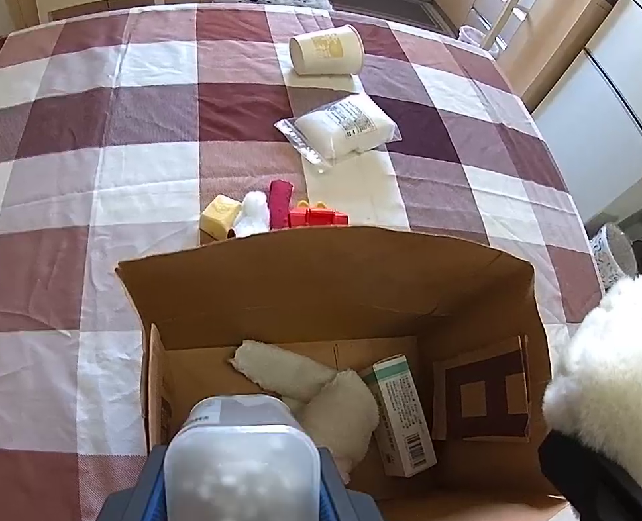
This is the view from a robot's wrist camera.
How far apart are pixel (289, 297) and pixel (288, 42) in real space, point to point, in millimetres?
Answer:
Approximately 437 millimetres.
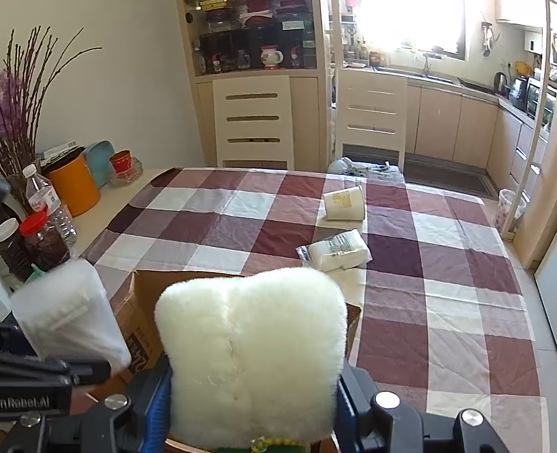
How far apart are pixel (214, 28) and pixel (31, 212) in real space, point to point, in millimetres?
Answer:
Approximately 1271 millimetres.
